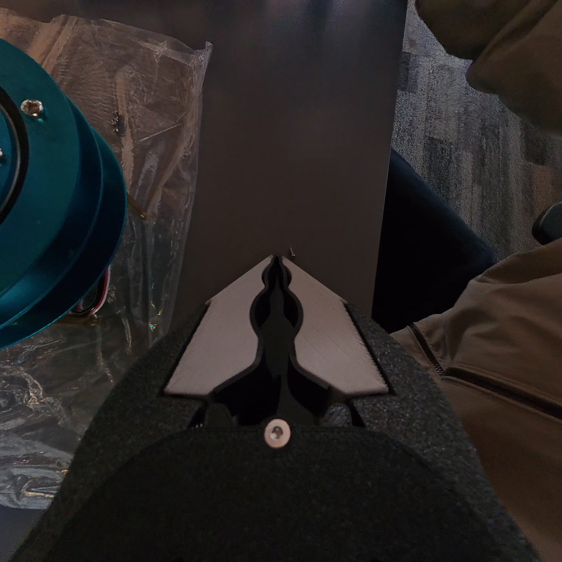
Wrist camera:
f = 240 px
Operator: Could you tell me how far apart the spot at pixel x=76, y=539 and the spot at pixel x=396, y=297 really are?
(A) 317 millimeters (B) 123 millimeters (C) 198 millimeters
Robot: (A)
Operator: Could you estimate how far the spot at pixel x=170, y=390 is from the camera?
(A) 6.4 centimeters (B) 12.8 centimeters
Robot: (A)
